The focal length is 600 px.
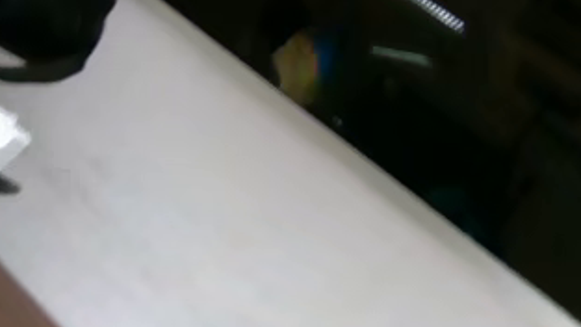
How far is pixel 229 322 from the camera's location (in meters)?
0.689

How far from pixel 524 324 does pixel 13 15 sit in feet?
1.735

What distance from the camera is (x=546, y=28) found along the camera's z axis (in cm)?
69.4

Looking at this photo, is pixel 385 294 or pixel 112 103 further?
pixel 112 103

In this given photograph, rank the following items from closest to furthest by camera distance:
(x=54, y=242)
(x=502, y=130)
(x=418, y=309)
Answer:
(x=418, y=309) < (x=502, y=130) < (x=54, y=242)

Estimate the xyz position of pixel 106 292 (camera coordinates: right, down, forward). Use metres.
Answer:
(-0.219, 0.156, 0.739)

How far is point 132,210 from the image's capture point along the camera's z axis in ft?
2.480

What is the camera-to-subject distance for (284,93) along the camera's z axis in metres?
0.751

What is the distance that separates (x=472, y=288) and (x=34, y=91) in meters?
0.620

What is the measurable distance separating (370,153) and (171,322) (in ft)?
1.001

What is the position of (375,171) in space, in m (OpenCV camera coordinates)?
(0.099, 0.010, 0.682)

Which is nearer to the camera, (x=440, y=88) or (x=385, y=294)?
(x=385, y=294)

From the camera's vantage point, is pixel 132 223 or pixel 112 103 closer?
pixel 132 223

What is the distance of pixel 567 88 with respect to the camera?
67.3 centimetres

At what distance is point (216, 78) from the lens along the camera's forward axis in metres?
0.766

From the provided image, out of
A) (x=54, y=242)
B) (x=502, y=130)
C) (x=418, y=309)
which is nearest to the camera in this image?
(x=418, y=309)

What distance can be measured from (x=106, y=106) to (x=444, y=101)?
0.430 metres

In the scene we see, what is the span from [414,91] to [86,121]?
1.389ft

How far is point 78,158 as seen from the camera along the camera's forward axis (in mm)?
794

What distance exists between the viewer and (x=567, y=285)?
62.4cm

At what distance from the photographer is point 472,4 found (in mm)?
727

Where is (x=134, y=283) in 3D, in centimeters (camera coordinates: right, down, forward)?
(-18.4, 14.4, 73.2)

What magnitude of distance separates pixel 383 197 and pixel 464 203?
0.310ft
